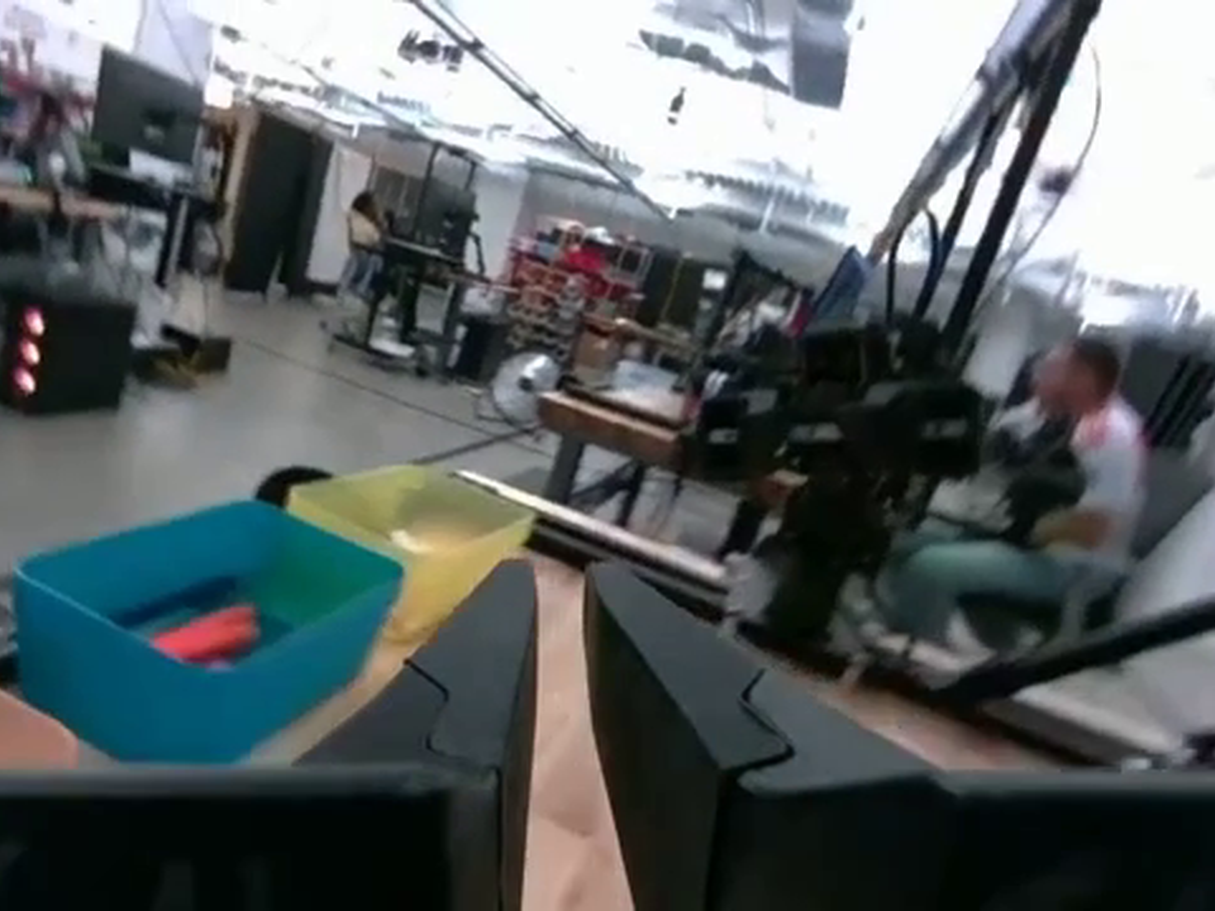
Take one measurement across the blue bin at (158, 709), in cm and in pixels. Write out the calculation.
Real size ≈ 19.2 cm
Edge pixels: (21, 687), (398, 588)
Size in pixels = √((398 - 21)² + (687 - 588)²) = 390 px
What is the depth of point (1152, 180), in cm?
358.8
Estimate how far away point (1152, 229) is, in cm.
358.8
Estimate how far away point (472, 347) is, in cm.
525.1
